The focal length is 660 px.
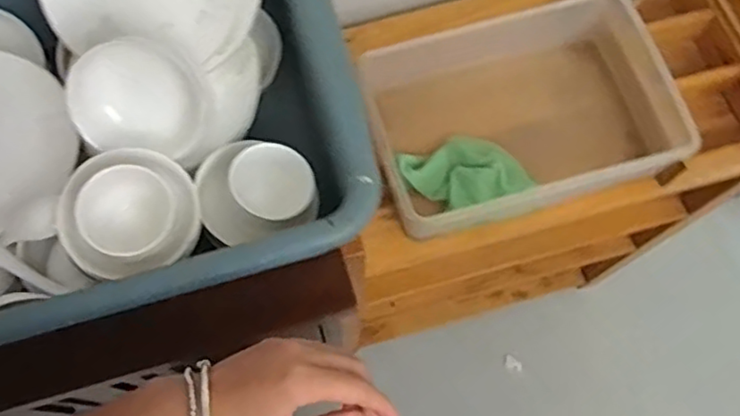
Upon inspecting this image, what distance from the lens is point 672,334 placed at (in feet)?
4.978

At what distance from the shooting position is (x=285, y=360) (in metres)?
0.383

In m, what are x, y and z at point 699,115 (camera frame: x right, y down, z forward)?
(0.439, -0.123, 0.914)

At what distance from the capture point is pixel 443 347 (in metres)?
1.549

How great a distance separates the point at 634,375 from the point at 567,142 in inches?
33.67

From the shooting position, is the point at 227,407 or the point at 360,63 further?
the point at 360,63

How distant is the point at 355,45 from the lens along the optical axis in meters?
0.929

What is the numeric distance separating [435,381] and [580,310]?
37.2 cm

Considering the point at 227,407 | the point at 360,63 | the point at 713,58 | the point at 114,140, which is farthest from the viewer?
the point at 713,58

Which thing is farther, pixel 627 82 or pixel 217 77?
pixel 627 82

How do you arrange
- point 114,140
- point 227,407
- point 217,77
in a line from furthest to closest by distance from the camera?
point 217,77
point 114,140
point 227,407

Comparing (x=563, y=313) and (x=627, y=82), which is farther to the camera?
(x=563, y=313)

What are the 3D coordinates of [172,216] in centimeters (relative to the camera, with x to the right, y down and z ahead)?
(-16.0, 0.7, 52.1)

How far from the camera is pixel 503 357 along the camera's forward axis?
1.540 metres

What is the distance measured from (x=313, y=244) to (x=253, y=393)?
0.493 ft

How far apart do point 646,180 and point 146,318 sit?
2.062 ft

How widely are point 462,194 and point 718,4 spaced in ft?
1.410

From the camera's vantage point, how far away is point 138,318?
2.055 ft

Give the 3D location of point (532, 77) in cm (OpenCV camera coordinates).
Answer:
(21.9, -17.8, 91.3)

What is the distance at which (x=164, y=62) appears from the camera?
530 mm

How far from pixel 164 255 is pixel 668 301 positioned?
130.1 centimetres

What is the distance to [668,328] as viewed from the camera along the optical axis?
152.0 cm

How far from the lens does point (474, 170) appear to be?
83.1 cm
